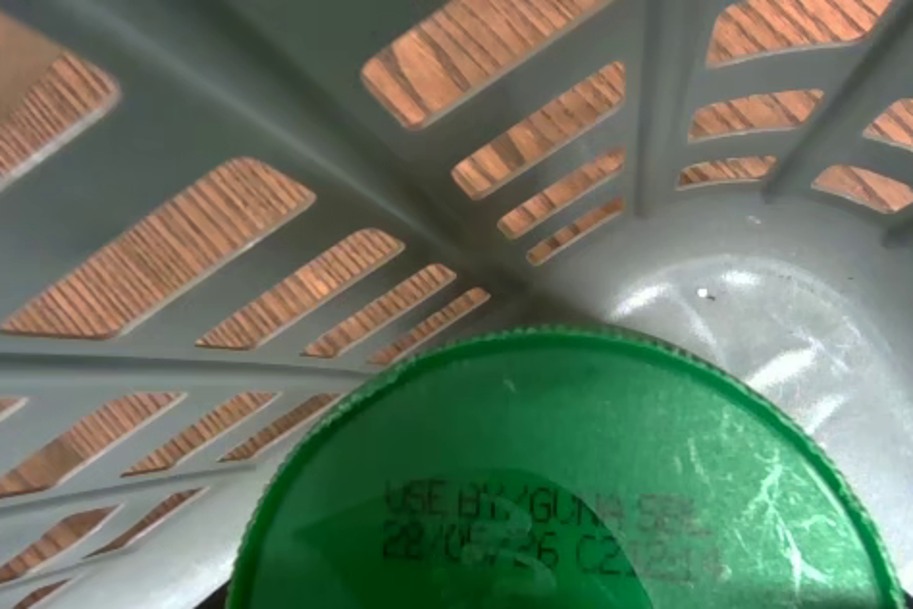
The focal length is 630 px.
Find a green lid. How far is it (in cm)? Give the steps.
Location: (557, 521)
Edges: (257, 511), (861, 511)
Apparent size = 861 − 257 = 604 px
Real size ≈ 6.5 cm
Depth = focal length × real size ÷ apparent size = 630 × 6.5 ÷ 604 = 6.8 cm
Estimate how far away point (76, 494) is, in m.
0.09
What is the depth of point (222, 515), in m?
0.14
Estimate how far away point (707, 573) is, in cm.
6.5
